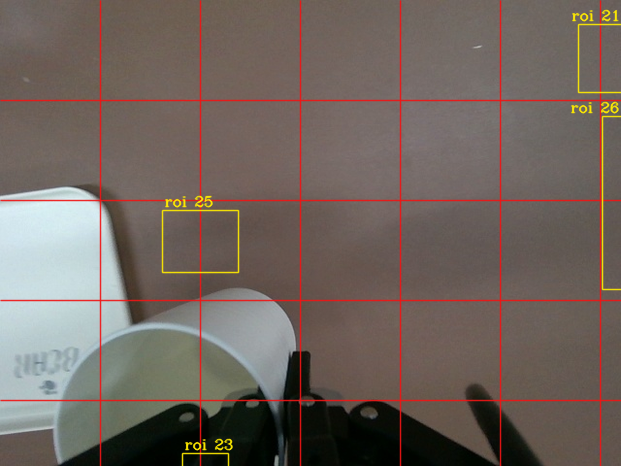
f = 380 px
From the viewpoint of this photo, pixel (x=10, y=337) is thirty-five centimetres away.
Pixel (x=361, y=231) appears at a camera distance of thirty-three centimetres.
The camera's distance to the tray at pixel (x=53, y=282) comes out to thirty-four centimetres.
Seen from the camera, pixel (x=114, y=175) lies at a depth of thirty-three centimetres.
